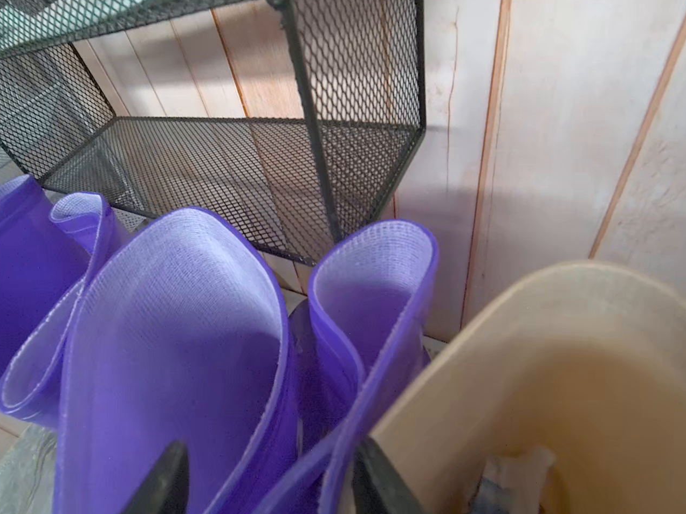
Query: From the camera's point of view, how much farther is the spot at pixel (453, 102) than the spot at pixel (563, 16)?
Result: 5.1 centimeters
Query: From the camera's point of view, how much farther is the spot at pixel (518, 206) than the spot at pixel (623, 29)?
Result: 9.3 centimeters
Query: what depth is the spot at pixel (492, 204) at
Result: 31.9 centimeters
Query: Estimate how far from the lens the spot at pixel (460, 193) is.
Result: 32.4 centimeters
